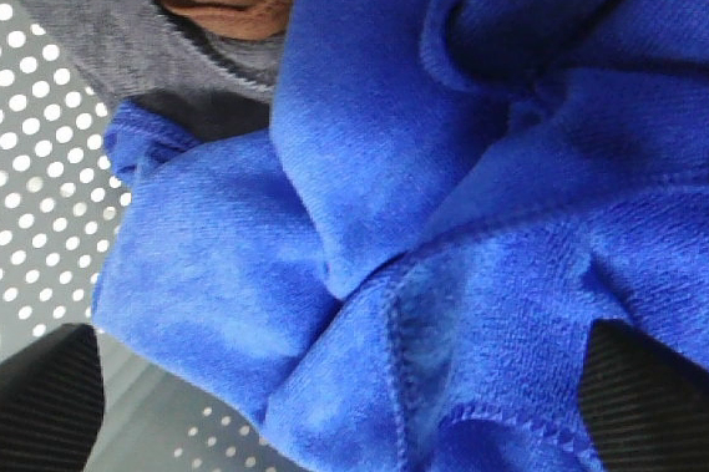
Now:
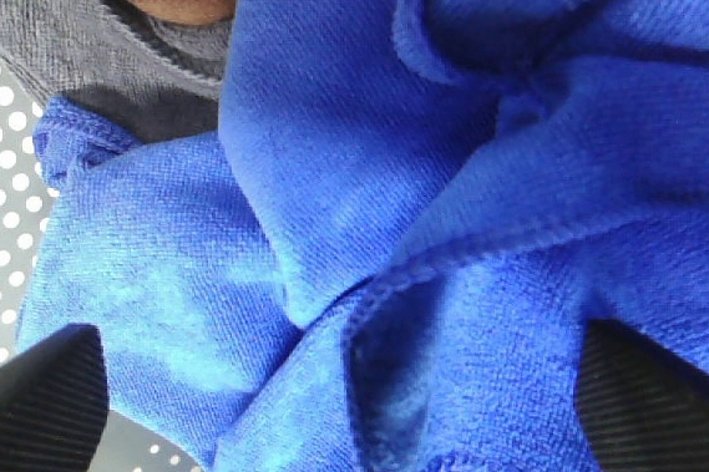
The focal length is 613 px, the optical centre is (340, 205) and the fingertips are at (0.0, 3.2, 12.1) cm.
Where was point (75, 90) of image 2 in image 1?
[140, 95]
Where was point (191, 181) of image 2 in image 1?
[245, 173]
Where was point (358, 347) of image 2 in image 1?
[394, 309]
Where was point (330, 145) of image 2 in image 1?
[367, 143]
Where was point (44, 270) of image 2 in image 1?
[121, 253]
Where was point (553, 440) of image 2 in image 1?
[558, 389]
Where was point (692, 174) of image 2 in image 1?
[667, 164]
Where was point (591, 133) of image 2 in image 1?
[582, 133]
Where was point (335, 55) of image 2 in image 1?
[371, 68]
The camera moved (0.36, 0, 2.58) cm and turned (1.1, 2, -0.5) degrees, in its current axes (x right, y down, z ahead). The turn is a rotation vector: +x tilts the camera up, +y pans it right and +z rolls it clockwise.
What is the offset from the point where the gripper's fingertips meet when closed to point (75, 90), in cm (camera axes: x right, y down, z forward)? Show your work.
In image 1: (140, 95)
Lens distortion: small
With the camera's turn undone = (140, 95) rotated by (-1.1, -2, 0.5) degrees = (118, 104)
Parallax in x = 118 - 75 = 43 px
Pixels from centre = 118 - 340 = -222 px
Depth = (focal length * move right - pixels from centre * move ahead) / parallax = (613 * 0.36 - (-222) * 2.58) / 43 = (220.68 - (-572.76)) / 43 = 793.44 / 43 = 18.5 cm
Right of the camera = (x - centre x) * depth / focal length = (75 - 340) * 18.5 / 613 = -8.0 cm
Down from the camera = (y - centre y) * depth / focal length = (90 - 205) * 18.5 / 613 = -3.5 cm
From the fingertips = (right, down, depth) - fingertips = (-8.0, -3.5, 18.5) - (0.0, 3.2, 12.1) = (-8.0, -6.7, 6.4) cm
Between the fingers? no
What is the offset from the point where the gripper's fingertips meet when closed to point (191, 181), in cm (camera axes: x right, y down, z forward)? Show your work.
In image 1: (245, 173)
Lens distortion: small
With the camera's turn undone = (245, 173) rotated by (-1.1, -2, 0.5) degrees = (223, 184)
Parallax in x = 223 - 191 = 32 px
Pixels from centre = 223 - 340 = -117 px
Depth = (focal length * move right - pixels from centre * move ahead) / parallax = (613 * 0.36 - (-117) * 2.58) / 32 = (220.68 - (-301.86)) / 32 = 522.54 / 32 = 16.3 cm
Right of the camera = (x - centre x) * depth / focal length = (191 - 340) * 16.3 / 613 = -4.0 cm
Down from the camera = (y - centre y) * depth / focal length = (181 - 205) * 16.3 / 613 = -0.6 cm
From the fingertips = (right, down, depth) - fingertips = (-4.0, -0.6, 16.3) - (0.0, 3.2, 12.1) = (-4.0, -3.8, 4.2) cm
Between the fingers? no
